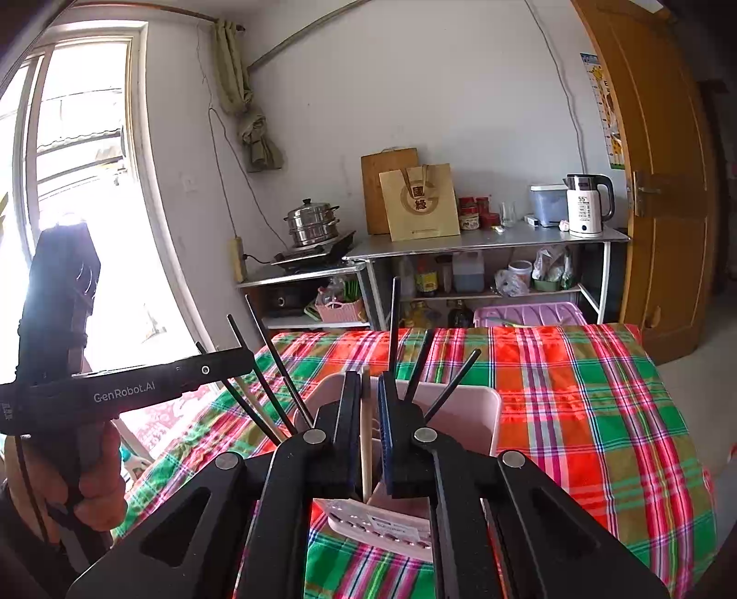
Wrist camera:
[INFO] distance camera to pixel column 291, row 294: 148.7 cm
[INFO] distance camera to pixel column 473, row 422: 19.5 cm
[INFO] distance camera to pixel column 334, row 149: 140.6 cm
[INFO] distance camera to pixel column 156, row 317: 302.9 cm
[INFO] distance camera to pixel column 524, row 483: 5.5 cm
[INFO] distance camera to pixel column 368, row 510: 15.2 cm
